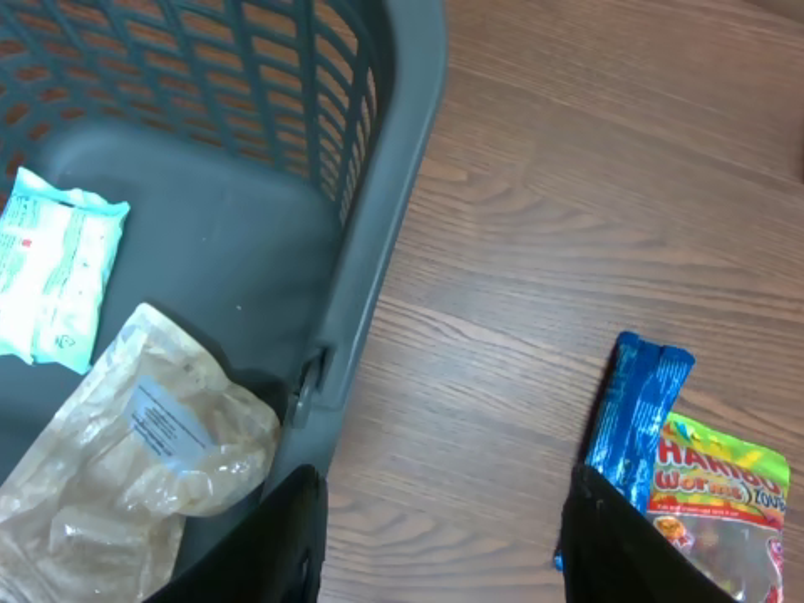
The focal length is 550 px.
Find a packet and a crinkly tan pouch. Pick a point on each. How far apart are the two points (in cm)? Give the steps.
Packet: at (30, 309), depth ≈ 35.9 cm
Crinkly tan pouch: at (151, 453), depth ≈ 34.8 cm
Difference in the image plane ≈ 12.7 cm
Depth difference = 35.9 - 34.8 = 1.1 cm
Straight-line distance = sqrt(difference in the image plane^2 + depth difference^2) = sqrt(12.7^2 + 1.1^2) = 12.7 cm
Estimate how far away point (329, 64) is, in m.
0.253
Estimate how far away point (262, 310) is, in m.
0.406
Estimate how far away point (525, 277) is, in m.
0.465
